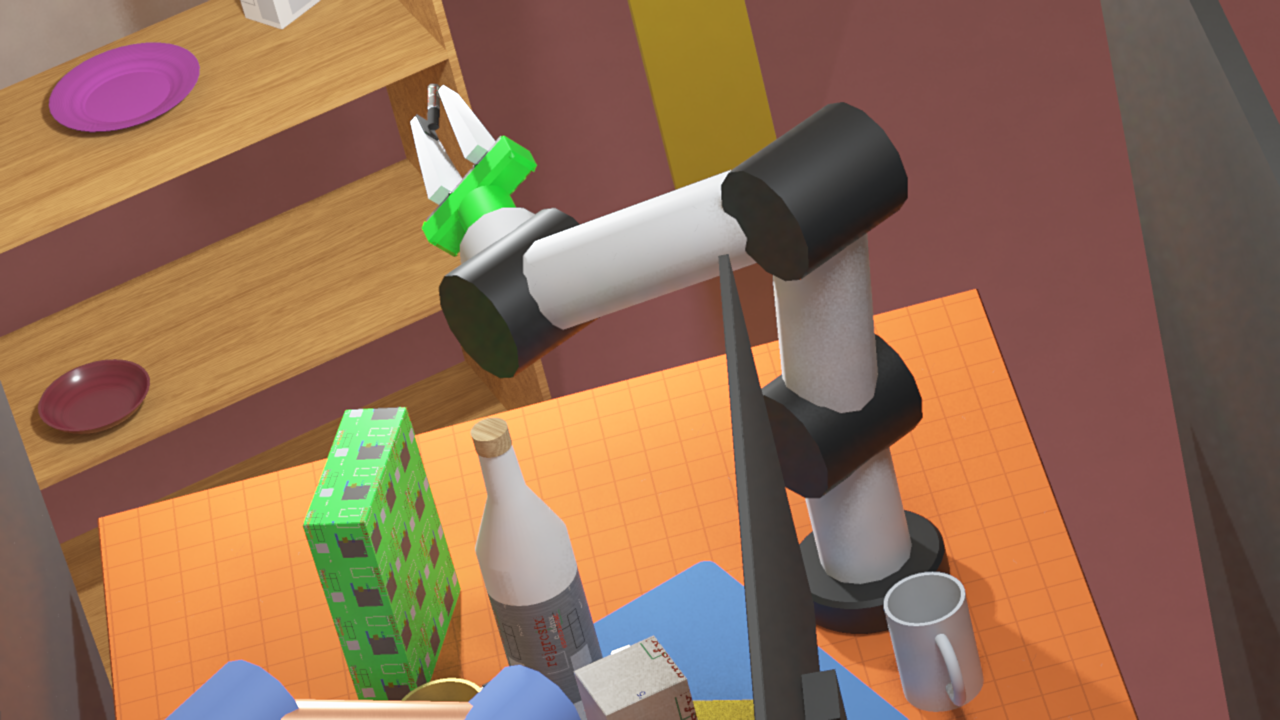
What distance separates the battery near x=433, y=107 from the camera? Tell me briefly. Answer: Looks like 4.09 meters.
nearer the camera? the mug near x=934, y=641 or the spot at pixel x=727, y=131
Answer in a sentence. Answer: The mug near x=934, y=641 sits closer.
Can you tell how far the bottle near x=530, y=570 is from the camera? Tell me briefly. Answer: Approximately 3.76 meters.
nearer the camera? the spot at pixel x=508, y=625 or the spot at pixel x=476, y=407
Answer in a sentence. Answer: It's the spot at pixel x=508, y=625.
